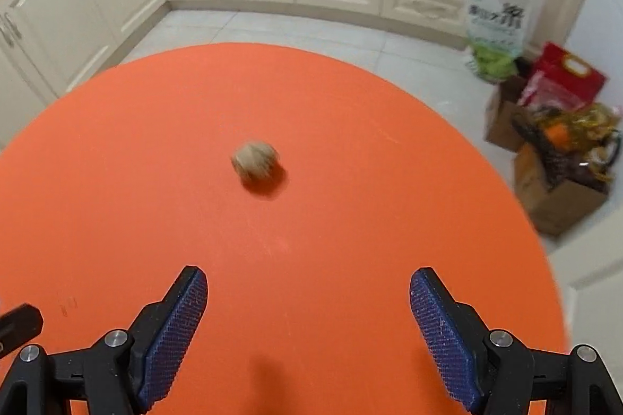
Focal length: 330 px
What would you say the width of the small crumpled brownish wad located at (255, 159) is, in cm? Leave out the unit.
2.8
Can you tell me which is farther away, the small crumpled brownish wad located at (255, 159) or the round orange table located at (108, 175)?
round orange table
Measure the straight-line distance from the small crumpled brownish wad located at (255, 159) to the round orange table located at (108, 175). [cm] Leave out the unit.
12.7
